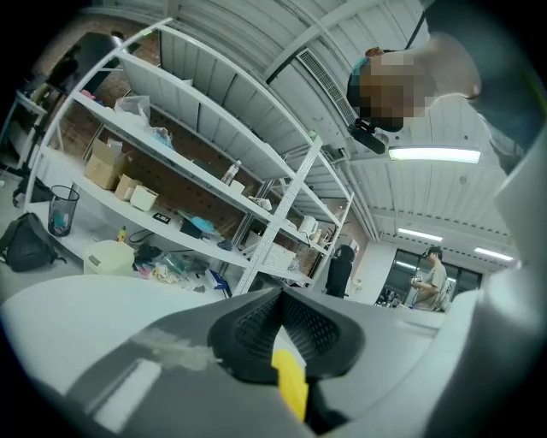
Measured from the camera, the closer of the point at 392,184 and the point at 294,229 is the point at 294,229.
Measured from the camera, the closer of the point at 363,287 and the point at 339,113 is the point at 339,113.
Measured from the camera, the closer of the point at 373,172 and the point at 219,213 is the point at 219,213.
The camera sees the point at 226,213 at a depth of 1.4 m.
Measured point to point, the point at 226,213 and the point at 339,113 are 1.8 m apart.
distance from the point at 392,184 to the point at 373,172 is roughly 0.5 m
